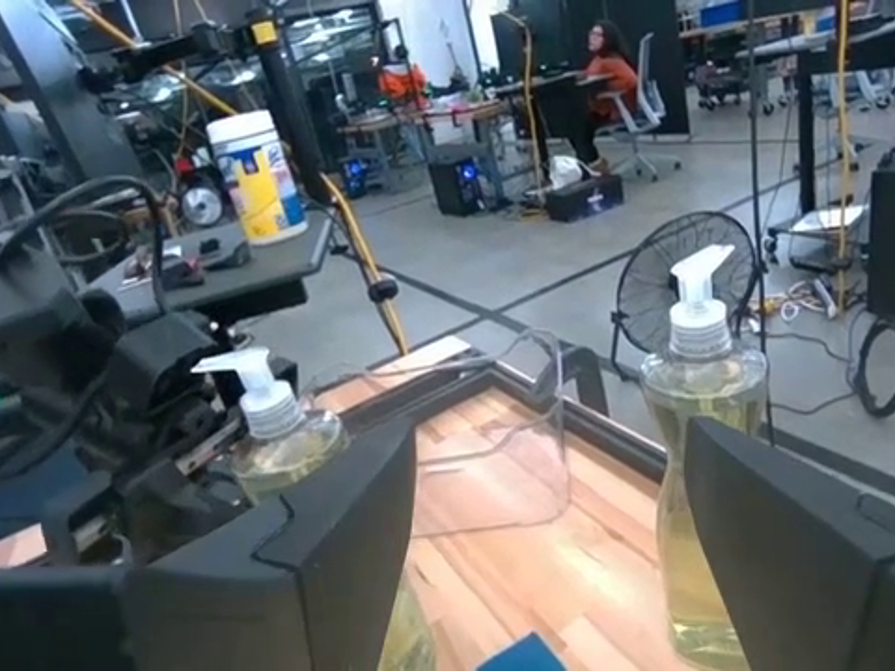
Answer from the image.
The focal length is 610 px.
What is the depth value of the soap bottle at (299, 435)?
a. 32.6 cm
b. 341.0 cm
c. 71.3 cm
d. 156.0 cm
Answer: a. 32.6 cm
Sideways adjustment for the soap bottle at (299, 435)?
a. 11.8 cm right
b. 11.8 cm left
Answer: b. 11.8 cm left
